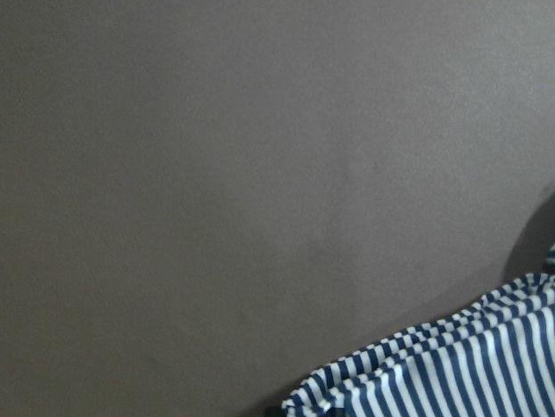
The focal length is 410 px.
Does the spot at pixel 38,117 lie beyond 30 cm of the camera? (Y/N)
N
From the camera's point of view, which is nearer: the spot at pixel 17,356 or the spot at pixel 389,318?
the spot at pixel 17,356
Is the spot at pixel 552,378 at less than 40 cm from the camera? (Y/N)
Y
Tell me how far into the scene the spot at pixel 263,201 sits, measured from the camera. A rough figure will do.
16 cm
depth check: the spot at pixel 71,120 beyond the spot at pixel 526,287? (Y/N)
N
